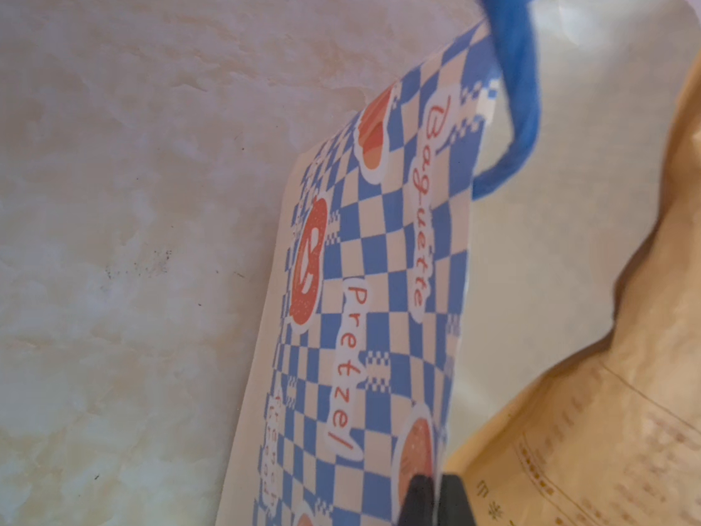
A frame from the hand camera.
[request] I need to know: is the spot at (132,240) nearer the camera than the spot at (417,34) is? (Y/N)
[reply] Y
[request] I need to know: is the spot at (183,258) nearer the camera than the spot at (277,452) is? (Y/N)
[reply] N
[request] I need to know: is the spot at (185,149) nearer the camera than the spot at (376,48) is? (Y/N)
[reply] Y
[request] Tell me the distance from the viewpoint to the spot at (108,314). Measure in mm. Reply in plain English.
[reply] That's 340 mm.
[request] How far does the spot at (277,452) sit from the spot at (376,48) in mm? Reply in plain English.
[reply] About 408 mm.
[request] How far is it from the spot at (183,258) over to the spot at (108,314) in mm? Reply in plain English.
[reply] About 59 mm apart.
